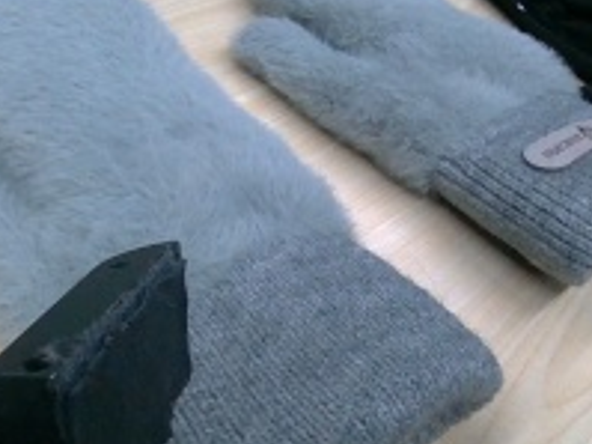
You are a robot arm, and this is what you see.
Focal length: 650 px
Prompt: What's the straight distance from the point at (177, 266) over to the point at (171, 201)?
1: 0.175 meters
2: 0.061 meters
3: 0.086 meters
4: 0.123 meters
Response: 3

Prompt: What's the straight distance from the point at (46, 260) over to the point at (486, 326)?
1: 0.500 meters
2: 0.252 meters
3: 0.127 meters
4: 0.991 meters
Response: 3

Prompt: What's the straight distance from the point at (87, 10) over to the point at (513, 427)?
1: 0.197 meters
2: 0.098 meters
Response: 1

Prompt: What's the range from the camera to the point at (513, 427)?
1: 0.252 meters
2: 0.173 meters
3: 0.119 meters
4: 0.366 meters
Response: 2

